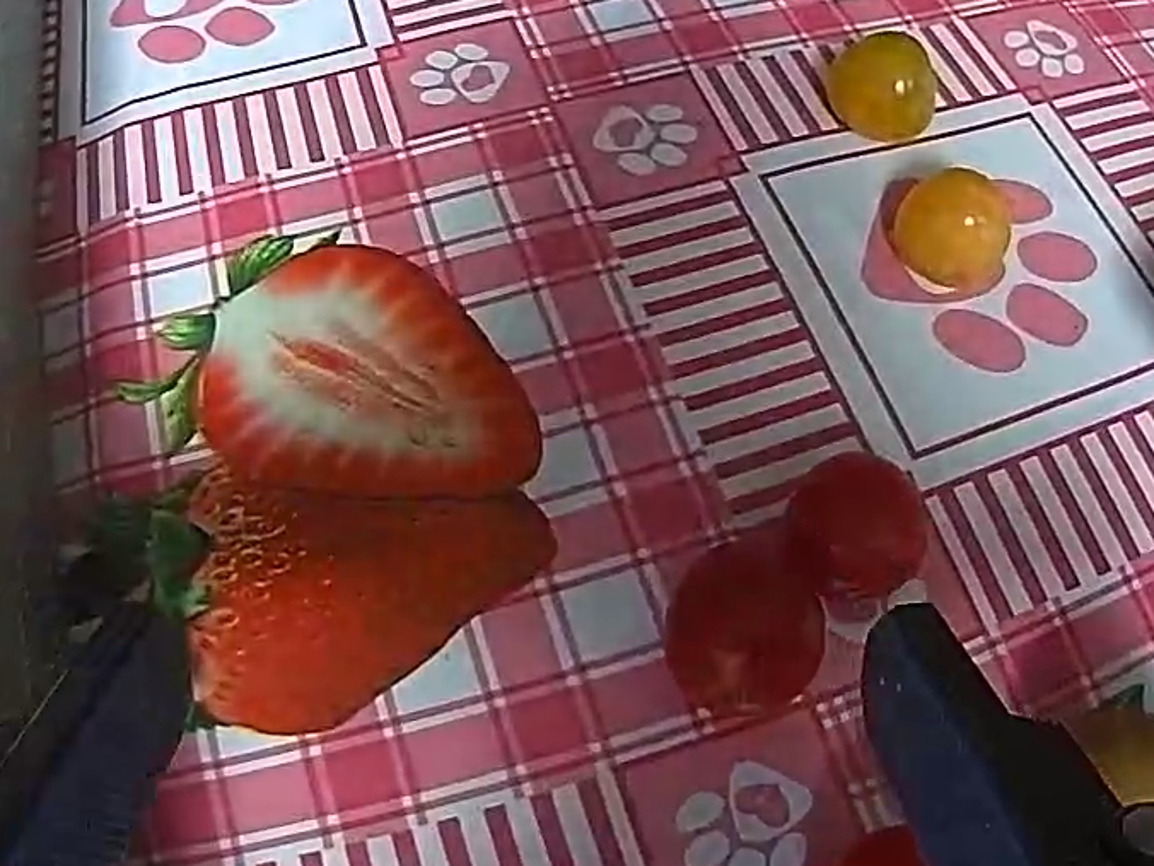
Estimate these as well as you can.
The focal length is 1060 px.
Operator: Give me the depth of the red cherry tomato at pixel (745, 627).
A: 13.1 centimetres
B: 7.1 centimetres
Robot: A: 13.1 centimetres
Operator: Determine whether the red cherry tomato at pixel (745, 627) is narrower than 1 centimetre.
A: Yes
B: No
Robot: B: No
